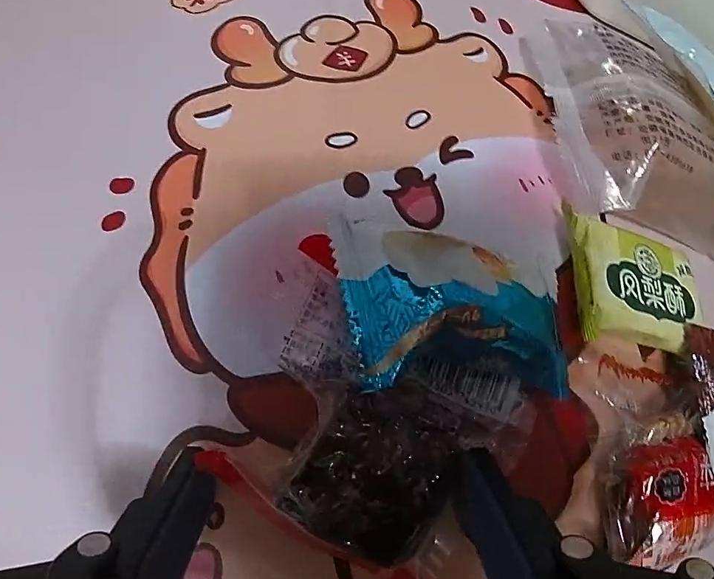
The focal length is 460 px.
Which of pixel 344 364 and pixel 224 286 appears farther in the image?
pixel 224 286

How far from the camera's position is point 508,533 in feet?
0.238

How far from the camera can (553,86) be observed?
0.512 feet

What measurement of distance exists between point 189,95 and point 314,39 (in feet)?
0.197

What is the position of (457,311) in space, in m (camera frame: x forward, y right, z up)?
(0.102, 0.023, -0.005)

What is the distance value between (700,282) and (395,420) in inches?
6.40

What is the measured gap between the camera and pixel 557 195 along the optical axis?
0.538ft

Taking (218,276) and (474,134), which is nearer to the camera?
(218,276)

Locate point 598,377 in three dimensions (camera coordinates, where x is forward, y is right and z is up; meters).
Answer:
(0.141, 0.085, -0.028)

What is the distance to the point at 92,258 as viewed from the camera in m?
0.134

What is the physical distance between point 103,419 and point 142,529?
0.061 metres

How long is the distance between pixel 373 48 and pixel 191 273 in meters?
0.124

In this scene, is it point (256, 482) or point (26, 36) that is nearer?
point (256, 482)

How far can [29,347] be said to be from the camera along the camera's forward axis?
122mm

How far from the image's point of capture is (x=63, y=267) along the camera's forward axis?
13.2 centimetres

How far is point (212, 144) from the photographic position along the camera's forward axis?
0.153 metres

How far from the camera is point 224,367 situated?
0.128 metres

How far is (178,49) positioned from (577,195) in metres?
0.172

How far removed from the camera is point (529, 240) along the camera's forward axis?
6.09 inches

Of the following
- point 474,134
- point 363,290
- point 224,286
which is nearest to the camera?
point 363,290

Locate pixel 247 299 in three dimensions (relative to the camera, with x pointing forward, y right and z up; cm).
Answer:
(13.5, -3.3, -0.3)

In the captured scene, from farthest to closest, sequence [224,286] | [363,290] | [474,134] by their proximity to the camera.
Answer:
[474,134], [224,286], [363,290]

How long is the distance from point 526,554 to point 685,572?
3.5cm
